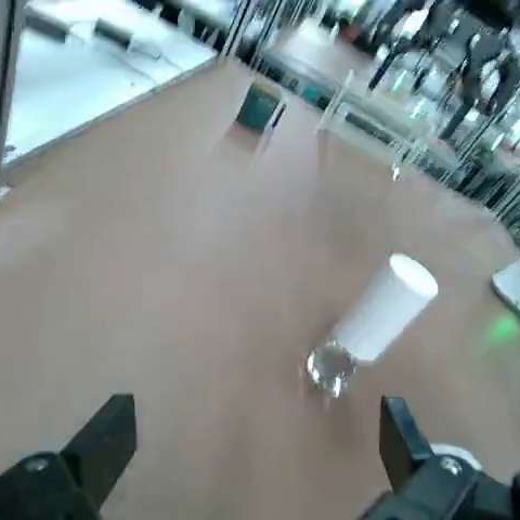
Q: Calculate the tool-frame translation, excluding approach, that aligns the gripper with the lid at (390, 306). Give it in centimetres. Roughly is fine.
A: 11 cm right / 3 cm down
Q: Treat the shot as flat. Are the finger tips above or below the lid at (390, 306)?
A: below
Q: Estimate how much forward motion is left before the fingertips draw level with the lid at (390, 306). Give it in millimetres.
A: around 283 mm
